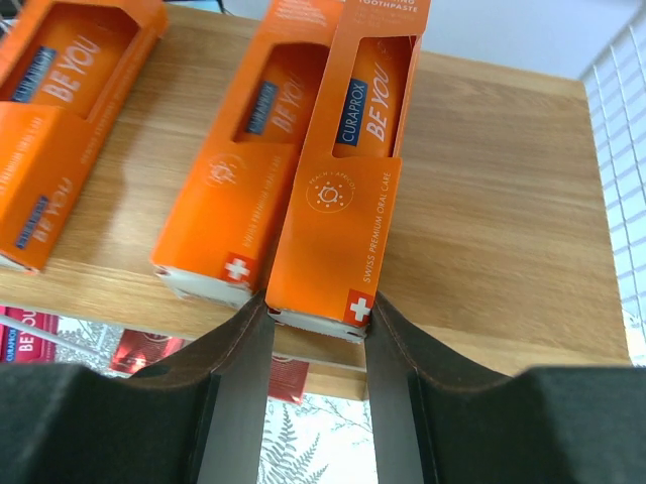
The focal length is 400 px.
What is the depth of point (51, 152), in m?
0.154
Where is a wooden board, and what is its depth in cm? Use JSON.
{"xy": [499, 262], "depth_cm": 18.3}
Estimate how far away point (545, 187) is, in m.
0.203
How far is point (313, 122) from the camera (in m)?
0.144
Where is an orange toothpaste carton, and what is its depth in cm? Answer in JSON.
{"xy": [324, 279], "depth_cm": 12.4}
